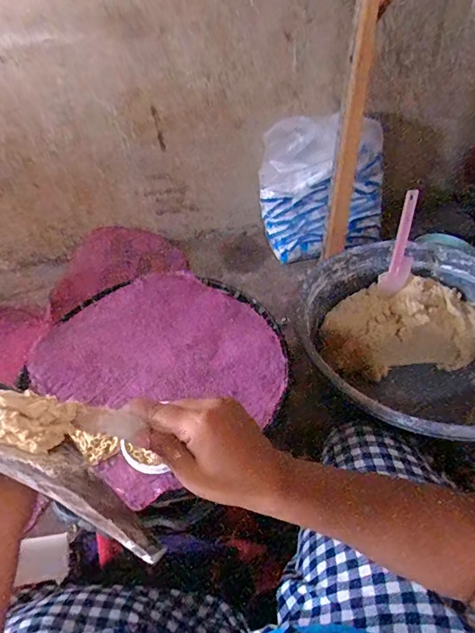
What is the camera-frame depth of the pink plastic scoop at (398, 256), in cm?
75.7
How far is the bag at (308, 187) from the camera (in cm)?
96.3
